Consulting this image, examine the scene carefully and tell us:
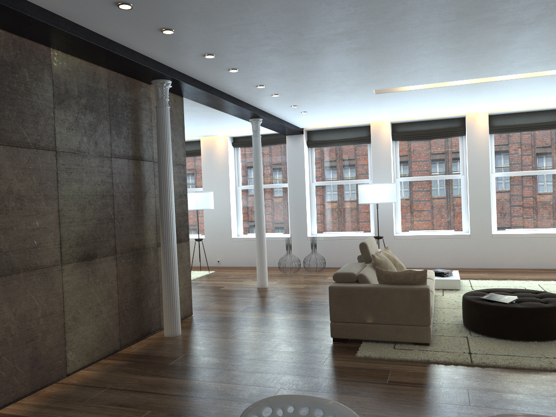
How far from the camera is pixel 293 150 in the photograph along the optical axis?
34.4 ft

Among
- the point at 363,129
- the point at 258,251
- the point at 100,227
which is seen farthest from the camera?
the point at 363,129

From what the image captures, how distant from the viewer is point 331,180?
1061 centimetres

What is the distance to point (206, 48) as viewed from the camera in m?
4.67

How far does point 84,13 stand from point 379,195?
20.1 feet

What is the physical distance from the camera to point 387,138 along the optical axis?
9.83 m

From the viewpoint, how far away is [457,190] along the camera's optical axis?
32.0 ft

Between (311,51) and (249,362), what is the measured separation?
123 inches

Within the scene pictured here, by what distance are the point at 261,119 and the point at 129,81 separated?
3270 millimetres

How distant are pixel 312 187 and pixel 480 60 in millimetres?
5569

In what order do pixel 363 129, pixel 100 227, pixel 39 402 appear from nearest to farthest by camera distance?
1. pixel 39 402
2. pixel 100 227
3. pixel 363 129

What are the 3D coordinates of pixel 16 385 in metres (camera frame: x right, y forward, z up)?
(-2.05, 3.76, -1.39)

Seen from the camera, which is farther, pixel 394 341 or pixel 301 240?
pixel 301 240

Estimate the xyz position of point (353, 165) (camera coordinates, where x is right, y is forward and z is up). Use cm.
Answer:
(163, 1045, 93)

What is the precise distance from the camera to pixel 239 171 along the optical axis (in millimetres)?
11305

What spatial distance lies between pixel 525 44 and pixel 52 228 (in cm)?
496

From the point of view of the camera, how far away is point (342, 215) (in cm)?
1052

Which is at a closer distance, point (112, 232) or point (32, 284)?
point (32, 284)

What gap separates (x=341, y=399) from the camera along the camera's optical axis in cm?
357

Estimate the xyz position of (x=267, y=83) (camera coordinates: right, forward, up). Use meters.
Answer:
(-0.14, 6.18, 1.61)

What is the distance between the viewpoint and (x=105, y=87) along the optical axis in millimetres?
4899

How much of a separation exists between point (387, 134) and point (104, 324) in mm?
6963

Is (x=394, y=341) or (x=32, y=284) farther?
(x=394, y=341)
